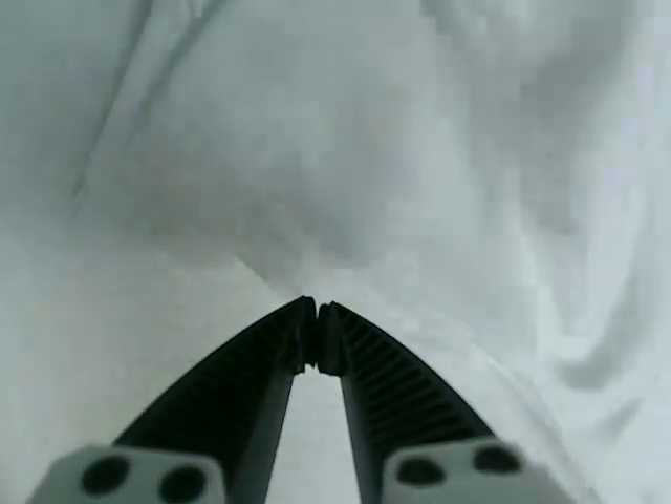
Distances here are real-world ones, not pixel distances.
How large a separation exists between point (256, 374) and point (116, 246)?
0.262ft

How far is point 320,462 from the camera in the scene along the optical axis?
19.1cm

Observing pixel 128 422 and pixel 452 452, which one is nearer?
pixel 452 452

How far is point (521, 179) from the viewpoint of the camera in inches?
5.76

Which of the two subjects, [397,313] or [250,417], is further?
[397,313]

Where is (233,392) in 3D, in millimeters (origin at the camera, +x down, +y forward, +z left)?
(28, 96, 23)

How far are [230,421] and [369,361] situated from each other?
0.113 ft

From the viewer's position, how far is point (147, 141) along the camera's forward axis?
14.0cm

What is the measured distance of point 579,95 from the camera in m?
0.137

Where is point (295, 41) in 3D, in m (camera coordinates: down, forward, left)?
(-0.057, 0.129, 0.014)

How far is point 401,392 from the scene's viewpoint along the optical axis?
3.85 inches

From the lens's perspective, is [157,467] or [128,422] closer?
[157,467]

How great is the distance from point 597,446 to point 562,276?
8.0 cm

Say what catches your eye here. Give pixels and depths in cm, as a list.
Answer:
- pale cloth [440,158]: 14.4 cm

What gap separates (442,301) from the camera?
163mm

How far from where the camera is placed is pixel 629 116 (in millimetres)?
139

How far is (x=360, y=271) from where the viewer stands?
158mm

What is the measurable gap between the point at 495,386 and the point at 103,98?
162 mm
